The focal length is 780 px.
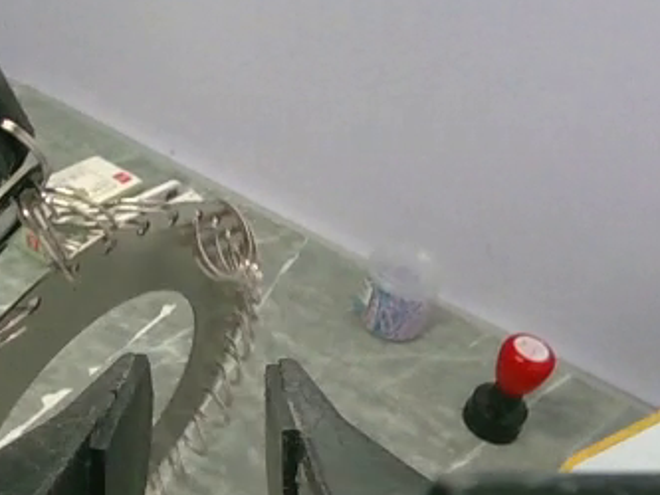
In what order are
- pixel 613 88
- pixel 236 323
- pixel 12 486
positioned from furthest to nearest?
1. pixel 613 88
2. pixel 236 323
3. pixel 12 486

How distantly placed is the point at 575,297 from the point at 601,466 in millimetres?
177

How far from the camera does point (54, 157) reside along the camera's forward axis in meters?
0.694

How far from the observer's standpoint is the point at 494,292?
2.219 feet

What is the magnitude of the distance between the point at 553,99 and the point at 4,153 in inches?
19.79

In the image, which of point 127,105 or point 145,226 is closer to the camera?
point 145,226

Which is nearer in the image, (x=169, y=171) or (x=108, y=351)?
(x=108, y=351)

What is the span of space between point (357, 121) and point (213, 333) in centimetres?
49.4

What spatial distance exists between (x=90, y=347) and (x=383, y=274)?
22.5 centimetres

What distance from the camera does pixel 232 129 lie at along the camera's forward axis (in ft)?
2.380

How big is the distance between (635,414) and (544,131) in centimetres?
22.6

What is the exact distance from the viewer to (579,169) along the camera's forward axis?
60.0cm

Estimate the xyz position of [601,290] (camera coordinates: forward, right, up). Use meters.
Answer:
(0.634, 0.210, -0.034)

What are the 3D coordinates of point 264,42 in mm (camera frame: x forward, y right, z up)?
(672, -57, 175)

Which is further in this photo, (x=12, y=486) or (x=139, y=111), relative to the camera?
(x=139, y=111)

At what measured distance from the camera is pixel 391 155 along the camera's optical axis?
2.178ft

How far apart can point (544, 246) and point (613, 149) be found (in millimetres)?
95

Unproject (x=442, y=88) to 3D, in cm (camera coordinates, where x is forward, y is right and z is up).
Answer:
(62.0, 8.5, 12.2)

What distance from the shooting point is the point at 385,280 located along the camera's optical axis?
597 millimetres

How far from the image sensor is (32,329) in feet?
0.532

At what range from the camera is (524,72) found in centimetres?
58.7

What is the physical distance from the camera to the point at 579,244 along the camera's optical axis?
0.626 meters

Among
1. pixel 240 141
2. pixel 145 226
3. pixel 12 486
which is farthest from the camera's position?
pixel 240 141
